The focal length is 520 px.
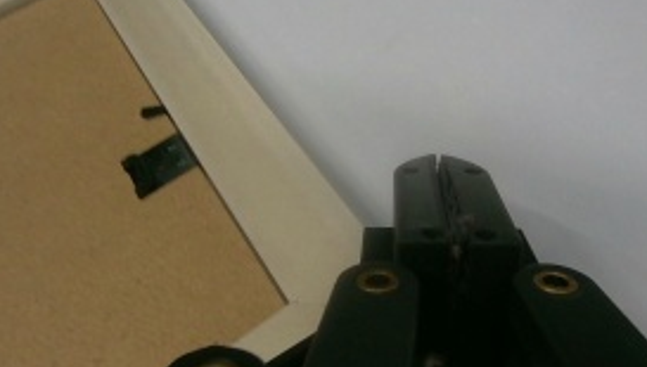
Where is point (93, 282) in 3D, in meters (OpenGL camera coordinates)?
(-0.060, -0.026, -0.144)

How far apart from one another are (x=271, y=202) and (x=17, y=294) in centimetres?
7.1

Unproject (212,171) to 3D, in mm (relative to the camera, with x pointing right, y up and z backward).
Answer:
(-33, 4, -159)

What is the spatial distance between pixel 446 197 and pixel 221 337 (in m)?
0.063

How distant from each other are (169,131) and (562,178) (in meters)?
0.123

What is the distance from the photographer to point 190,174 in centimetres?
16.4

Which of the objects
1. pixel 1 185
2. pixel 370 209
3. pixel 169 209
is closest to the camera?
pixel 370 209

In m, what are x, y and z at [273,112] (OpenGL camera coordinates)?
(-0.015, 0.023, -0.169)

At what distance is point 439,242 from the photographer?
7.7cm

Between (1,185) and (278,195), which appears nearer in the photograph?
(278,195)

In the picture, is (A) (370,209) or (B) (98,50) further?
(B) (98,50)

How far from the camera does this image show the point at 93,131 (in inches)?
7.19

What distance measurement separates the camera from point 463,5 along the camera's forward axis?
0.177m

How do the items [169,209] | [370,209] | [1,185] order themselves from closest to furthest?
[370,209] → [169,209] → [1,185]

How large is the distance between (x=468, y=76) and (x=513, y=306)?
0.107 m

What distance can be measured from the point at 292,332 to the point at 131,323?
45 mm

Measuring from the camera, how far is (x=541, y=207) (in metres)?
0.133

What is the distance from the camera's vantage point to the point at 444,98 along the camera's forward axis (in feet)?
0.519

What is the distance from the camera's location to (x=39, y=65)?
20.5 cm

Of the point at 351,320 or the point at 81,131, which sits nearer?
the point at 351,320

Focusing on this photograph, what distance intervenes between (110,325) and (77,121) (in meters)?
0.084

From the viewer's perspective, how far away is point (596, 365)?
5.3 cm

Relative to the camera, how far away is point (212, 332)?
0.122 metres
